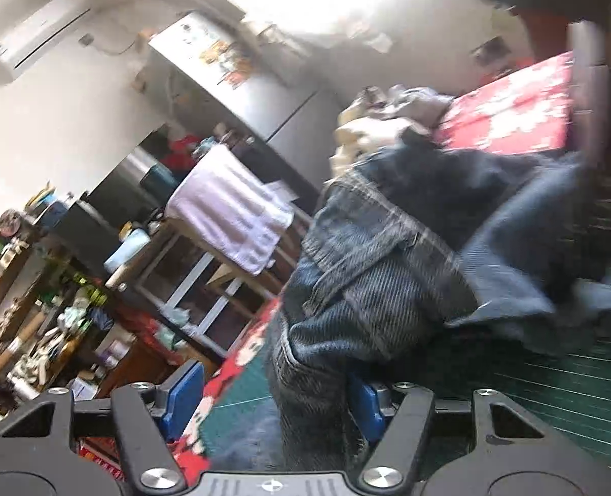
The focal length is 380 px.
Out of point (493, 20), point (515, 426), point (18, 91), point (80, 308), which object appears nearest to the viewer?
point (515, 426)

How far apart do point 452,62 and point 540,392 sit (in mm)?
1703

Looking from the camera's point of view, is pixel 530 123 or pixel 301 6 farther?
pixel 301 6

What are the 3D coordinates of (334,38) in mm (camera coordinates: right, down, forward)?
(159, -1030, 1646)

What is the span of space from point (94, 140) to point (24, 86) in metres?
0.721

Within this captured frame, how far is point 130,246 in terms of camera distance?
1564 millimetres

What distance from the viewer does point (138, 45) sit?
180.6 centimetres

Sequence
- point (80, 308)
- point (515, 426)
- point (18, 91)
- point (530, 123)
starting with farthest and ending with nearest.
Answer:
point (18, 91), point (80, 308), point (530, 123), point (515, 426)

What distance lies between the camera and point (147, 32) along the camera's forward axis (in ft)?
5.625

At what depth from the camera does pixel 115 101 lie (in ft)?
6.791

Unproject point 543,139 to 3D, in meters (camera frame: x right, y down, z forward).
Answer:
(0.235, -0.111, 0.307)

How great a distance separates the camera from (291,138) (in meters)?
1.894

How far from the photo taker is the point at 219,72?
1.768 metres

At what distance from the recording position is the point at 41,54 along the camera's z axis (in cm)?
189.5

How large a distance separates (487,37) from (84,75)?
2331mm

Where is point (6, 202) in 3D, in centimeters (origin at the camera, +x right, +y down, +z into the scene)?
(-174.6, -31.5, 170.8)

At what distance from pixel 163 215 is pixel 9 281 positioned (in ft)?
3.314

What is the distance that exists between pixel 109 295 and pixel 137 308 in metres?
0.152

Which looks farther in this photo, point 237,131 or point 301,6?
point 237,131

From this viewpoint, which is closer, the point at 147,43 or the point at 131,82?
the point at 147,43

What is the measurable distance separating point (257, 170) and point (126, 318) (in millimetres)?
1010

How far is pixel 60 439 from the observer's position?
0.058m

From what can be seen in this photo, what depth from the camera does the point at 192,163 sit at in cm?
190.8
